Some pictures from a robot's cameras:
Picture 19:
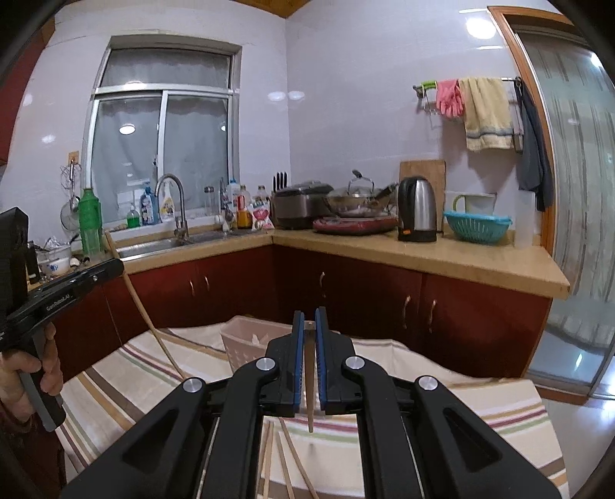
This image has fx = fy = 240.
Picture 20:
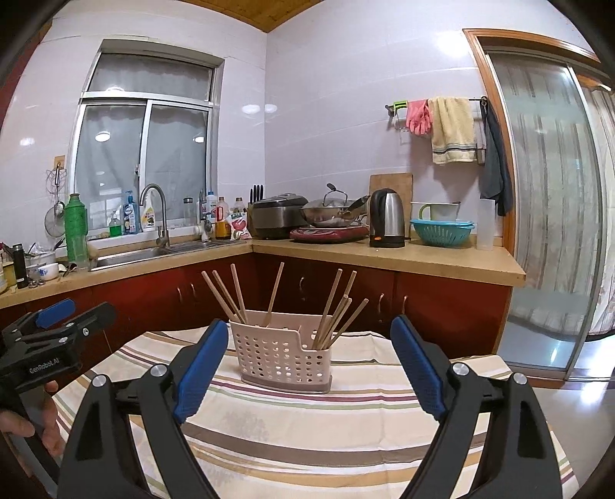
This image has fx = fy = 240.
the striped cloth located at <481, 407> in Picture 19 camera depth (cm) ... 27.1
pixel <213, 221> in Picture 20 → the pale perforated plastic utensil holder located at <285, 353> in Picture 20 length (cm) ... 123.5
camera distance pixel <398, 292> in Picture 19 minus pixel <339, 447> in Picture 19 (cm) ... 38.8
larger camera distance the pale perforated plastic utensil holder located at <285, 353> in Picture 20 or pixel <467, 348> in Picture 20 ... pixel <467, 348> in Picture 20
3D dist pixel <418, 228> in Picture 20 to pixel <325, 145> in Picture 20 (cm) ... 87.9
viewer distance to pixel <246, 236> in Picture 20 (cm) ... 135.7
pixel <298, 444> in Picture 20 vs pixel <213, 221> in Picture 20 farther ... pixel <213, 221> in Picture 20
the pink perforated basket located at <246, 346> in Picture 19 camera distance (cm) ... 32.1
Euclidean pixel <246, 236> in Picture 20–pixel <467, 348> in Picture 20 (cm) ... 123.8
